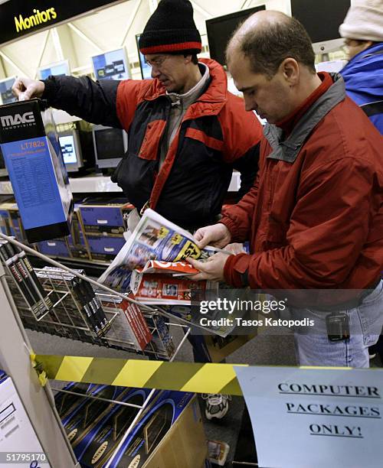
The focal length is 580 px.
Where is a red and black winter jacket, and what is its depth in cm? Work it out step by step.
Position in the image: (190, 147)
Endpoints: (46, 80), (253, 181)
Span in pixels = sqrt((253 - 46)^2 + (181 - 80)^2) = 230 px
Actual span ≈ 84.6 cm
Distance = focal length * actual span / span in pixels = 580 * 84.6 / 230 = 213.3 cm
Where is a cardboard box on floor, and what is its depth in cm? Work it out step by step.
Position in the image: (225, 345)
Endpoints: (207, 349), (256, 335)
Span in pixels = sqrt((256 - 207)^2 + (349 - 335)^2) = 51 px
Actual span ≈ 15.5 cm
Distance = focal length * actual span / span in pixels = 580 * 15.5 / 51 = 176.3 cm
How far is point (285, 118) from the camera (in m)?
1.631
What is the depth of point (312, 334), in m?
1.611
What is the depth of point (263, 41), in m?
1.535
